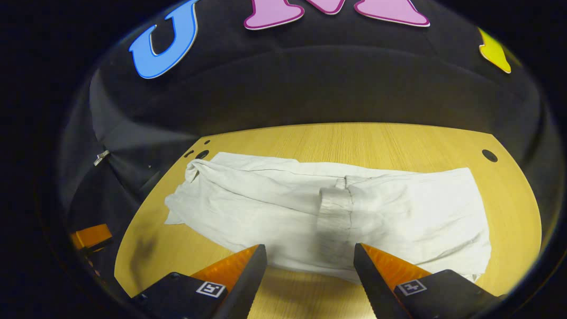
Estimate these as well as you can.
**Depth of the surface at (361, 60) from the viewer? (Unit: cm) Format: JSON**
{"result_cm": 27.7}

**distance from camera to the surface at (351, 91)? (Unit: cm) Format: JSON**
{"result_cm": 35.7}

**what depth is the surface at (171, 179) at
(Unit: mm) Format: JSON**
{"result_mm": 475}

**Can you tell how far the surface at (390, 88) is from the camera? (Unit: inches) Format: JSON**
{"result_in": 12.2}

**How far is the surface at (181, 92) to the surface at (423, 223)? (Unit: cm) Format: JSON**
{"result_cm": 69.3}

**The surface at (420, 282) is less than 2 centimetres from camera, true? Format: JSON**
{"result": false}

